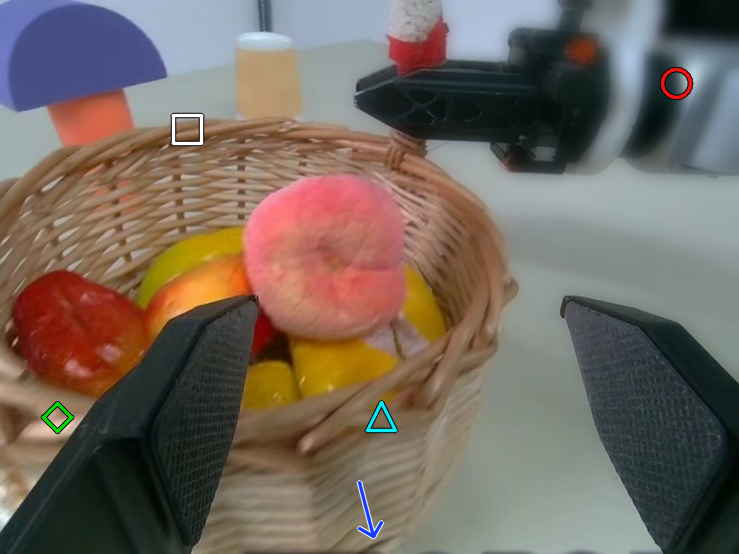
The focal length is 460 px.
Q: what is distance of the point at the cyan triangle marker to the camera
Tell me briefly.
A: I'd estimate 111 millimetres.
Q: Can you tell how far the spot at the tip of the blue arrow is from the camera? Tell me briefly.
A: Looks like 157 millimetres.
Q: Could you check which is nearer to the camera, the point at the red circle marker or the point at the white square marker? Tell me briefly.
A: The point at the red circle marker is closer.
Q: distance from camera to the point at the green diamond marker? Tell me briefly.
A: 100 millimetres or so.
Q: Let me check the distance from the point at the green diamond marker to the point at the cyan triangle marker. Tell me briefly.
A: Approximately 73 millimetres.
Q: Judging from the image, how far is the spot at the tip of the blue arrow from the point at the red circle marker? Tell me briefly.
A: Somewhere around 208 millimetres.
